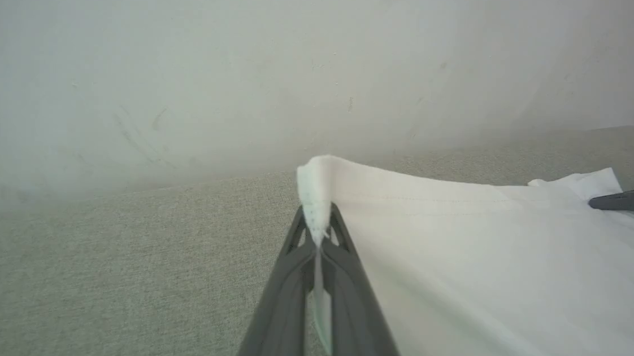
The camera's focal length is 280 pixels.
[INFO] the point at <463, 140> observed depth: 471 mm
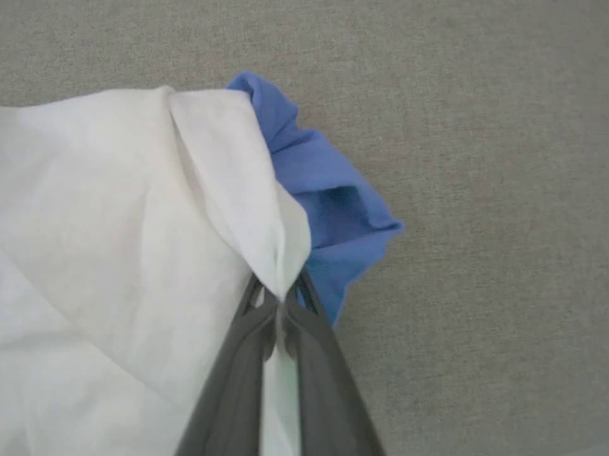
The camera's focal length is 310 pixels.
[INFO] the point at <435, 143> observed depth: 182 mm
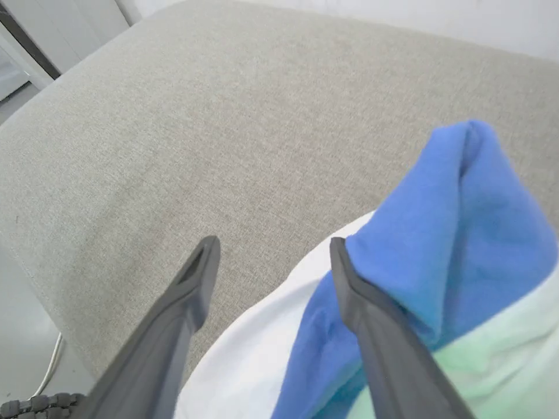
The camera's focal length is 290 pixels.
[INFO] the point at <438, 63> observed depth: 300 mm
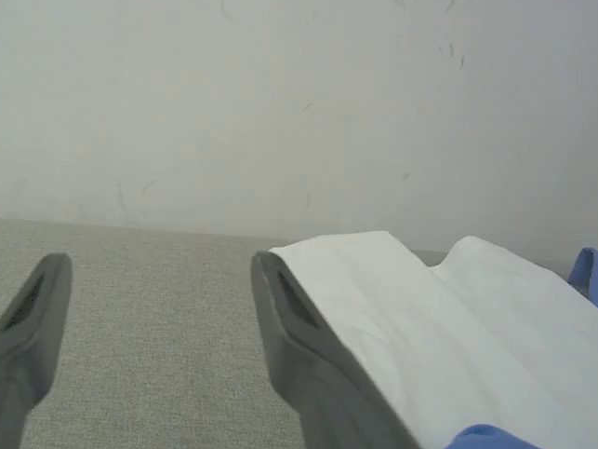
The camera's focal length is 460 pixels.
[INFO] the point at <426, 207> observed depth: 733 mm
